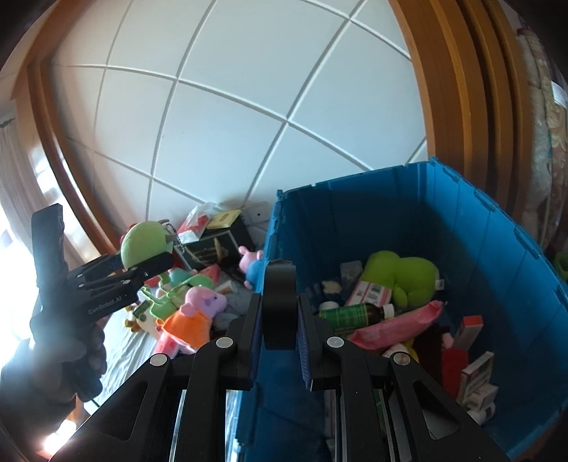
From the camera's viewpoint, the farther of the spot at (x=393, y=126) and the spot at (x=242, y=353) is the spot at (x=393, y=126).
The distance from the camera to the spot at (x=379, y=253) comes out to five hundred nineteen millimetres.
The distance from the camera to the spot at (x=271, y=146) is six hundred fifty-six millimetres.
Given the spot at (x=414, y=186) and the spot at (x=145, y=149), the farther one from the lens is the spot at (x=145, y=149).
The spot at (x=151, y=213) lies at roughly seven hundred seventy-two millimetres from the camera.
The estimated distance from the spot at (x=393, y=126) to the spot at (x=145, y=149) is eight hundred thirty-eight millimetres.
